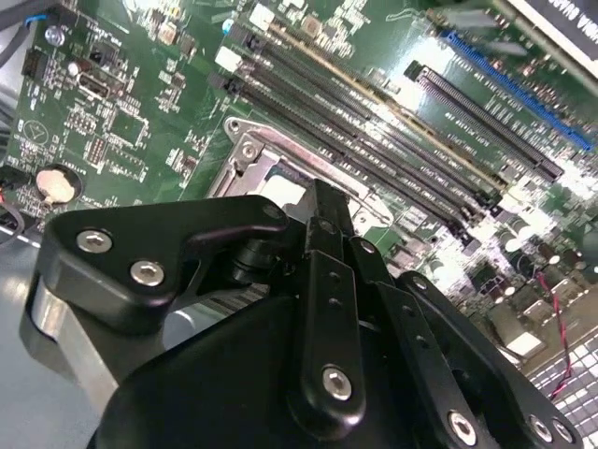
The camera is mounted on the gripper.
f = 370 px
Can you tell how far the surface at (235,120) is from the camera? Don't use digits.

eighteen centimetres

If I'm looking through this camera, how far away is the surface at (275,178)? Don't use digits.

nineteen centimetres

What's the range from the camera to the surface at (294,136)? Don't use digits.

eighteen centimetres

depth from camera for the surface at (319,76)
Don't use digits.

seventeen centimetres

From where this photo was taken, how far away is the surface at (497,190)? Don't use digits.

nineteen centimetres

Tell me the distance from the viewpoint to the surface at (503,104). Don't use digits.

seventeen centimetres

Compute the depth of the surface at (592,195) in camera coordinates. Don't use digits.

twenty centimetres

